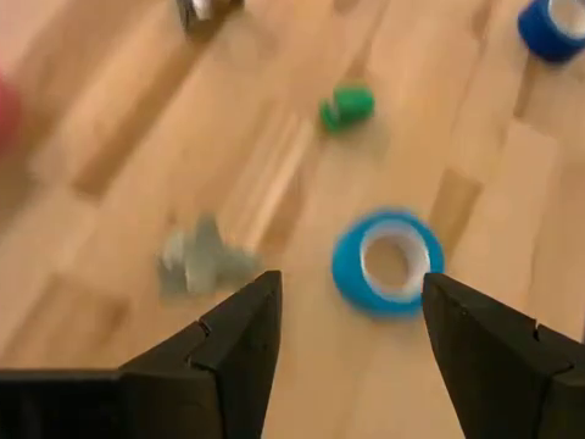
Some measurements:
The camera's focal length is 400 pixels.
Prompt: lateral delta fingertips to the blue tape roll at [388, 260]
Response: right: 3.6 cm

Prompt: What is the forward (approach-axis) distance from the jaw tips to the blue tape roll at [388, 260]?
Response: approx. 13.5 cm

